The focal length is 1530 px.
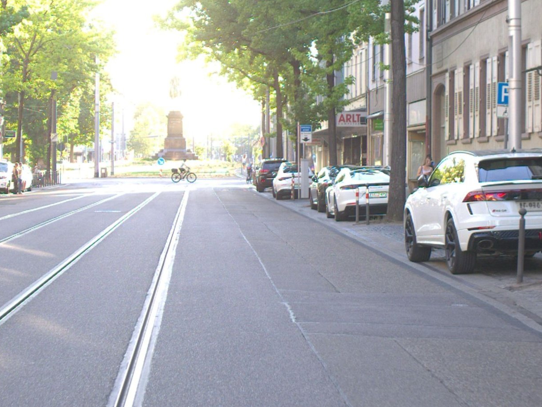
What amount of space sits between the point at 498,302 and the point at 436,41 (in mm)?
44379

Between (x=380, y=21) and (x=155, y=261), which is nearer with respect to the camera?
(x=155, y=261)

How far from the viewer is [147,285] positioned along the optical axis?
60.5 ft

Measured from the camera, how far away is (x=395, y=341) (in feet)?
44.0

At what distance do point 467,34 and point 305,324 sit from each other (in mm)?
40057

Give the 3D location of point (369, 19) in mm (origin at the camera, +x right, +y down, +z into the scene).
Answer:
(3211, -5954, 50054)

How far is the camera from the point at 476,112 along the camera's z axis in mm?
51225

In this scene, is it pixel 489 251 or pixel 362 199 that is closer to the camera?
pixel 489 251

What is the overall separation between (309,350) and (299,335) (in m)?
0.92

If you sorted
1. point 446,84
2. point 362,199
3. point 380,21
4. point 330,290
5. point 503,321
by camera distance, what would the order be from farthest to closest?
point 446,84 → point 380,21 → point 362,199 → point 330,290 → point 503,321

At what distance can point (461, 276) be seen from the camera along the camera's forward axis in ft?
69.3

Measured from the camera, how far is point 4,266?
21.1 metres

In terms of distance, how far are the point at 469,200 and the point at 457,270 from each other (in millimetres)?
1308

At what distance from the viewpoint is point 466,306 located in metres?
16.7

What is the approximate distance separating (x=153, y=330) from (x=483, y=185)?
833 centimetres

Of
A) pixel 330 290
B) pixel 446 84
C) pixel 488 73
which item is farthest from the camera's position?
pixel 446 84

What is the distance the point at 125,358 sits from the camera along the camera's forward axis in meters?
11.6

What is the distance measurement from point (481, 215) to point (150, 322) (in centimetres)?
755

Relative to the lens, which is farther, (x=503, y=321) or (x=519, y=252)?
(x=519, y=252)

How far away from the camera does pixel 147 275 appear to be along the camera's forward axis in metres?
19.9

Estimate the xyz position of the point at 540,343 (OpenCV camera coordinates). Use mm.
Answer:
(2361, 1214, 13507)

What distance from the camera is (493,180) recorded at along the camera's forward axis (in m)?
21.0

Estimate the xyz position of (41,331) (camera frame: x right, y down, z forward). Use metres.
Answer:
(-2.03, 1.13, 13.49)
